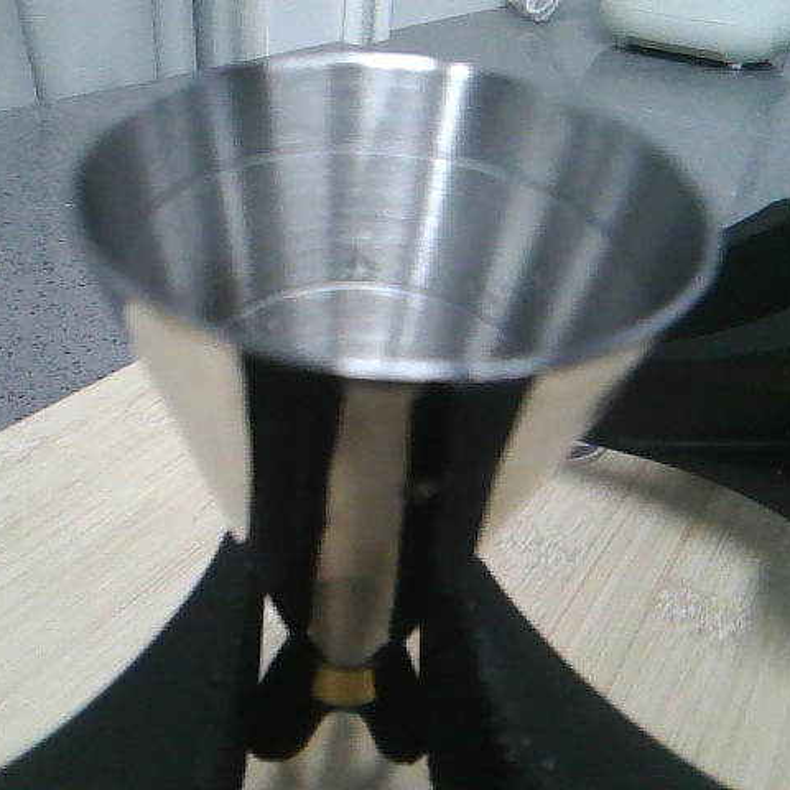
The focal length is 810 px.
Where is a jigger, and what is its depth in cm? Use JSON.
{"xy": [387, 272], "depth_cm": 11.0}
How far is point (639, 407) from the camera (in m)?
0.214
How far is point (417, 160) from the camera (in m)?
0.101
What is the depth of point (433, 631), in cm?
10.2
